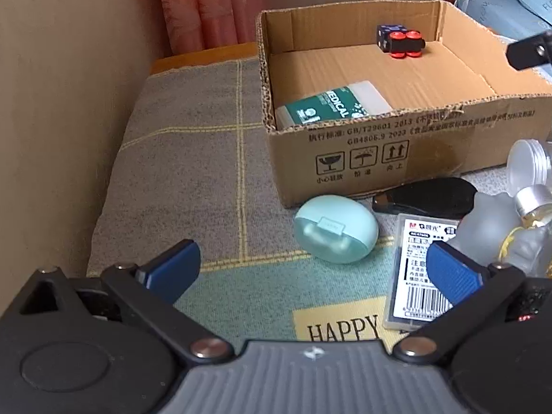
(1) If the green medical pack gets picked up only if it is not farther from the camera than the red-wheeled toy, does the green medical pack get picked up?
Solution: Yes
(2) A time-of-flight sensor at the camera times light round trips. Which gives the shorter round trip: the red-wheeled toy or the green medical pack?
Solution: The green medical pack
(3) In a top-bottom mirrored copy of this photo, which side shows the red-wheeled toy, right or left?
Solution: Right
